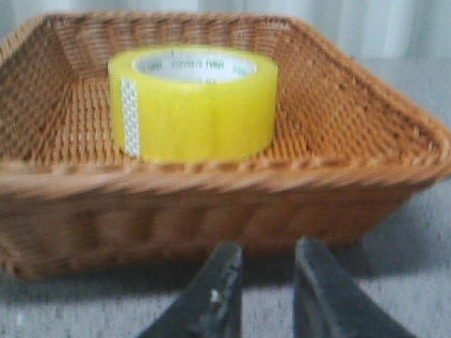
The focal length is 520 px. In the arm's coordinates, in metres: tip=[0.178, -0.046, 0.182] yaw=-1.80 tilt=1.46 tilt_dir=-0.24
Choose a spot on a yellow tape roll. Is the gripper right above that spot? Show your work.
Yellow tape roll: pixel (189, 102)
Going straight down, the gripper lands: below the image
Error right in the image ≈ -0.039 m
Error up in the image ≈ 0.192 m
Image right, in the arm's axes = (cos(yaw), sin(yaw)) = (cos(-1.80), sin(-1.80)) = (-0.227, -0.974)
Image up, in the arm's axes = (-sin(yaw), cos(yaw)) = (0.974, -0.227)
Move = error right × image right + error up × image up = -0.039 × (-0.227, -0.974) + 0.192 × (0.974, -0.227) = (0.196, -0.006) m
New position = tip + move = (0.178, -0.046) + (0.196, -0.006) = (0.374, -0.052) m
Distance to move = √(0.196² + (-0.006)²) = 0.196 m
Lined up (within 0.02 m)? 0.196 ≥ 0.02, so no
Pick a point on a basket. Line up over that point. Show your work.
Basket: pixel (26, 166)
Going straight down, the gripper lands: below the image
Error right in the image ≈ -0.083 m
Error up in the image ≈ 0.079 m
Image right, in the arm's axes = (cos(yaw), sin(yaw)) = (cos(-1.80), sin(-1.80)) = (-0.227, -0.974)
Image up, in the arm's axes = (-sin(yaw), cos(yaw)) = (0.974, -0.227)
Move = error right × image right + error up × image up = -0.083 × (-0.227, -0.974) + 0.079 × (0.974, -0.227) = (0.096, 0.063) m
New position = tip + move = (0.178, -0.046) + (0.096, 0.063) = (0.274, 0.017) m
Distance to move = √(0.096² + 0.063²) = 0.115 m
Lined up already (within 0.02 m)? 0.115 ≥ 0.02, so no
